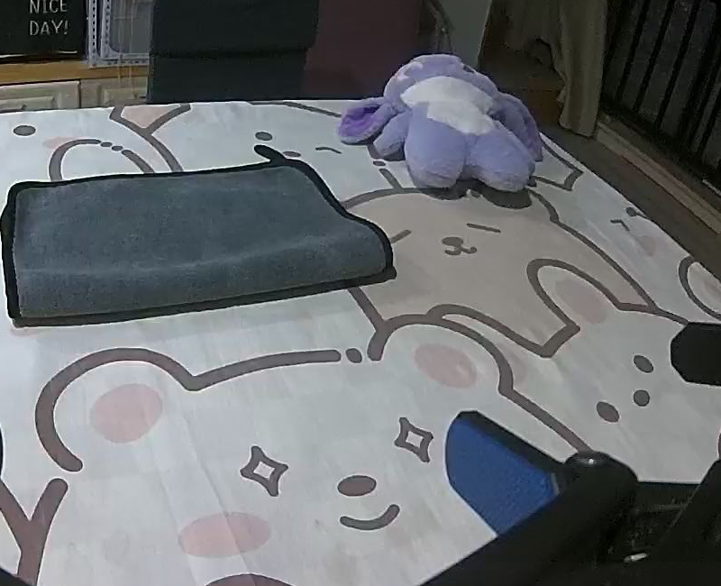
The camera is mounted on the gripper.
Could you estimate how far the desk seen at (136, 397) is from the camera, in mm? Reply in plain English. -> About 404 mm from the camera.
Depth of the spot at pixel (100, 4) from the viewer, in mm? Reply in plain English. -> It's 1931 mm away.
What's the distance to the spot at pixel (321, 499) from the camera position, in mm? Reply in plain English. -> Around 378 mm.
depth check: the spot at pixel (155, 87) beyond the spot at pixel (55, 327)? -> Yes.
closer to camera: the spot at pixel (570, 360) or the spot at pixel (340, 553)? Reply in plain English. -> The spot at pixel (340, 553) is in front.
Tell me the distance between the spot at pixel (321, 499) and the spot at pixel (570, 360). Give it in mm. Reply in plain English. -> Estimated: 256 mm.
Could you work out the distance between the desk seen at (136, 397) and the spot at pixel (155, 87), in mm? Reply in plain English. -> 1098 mm
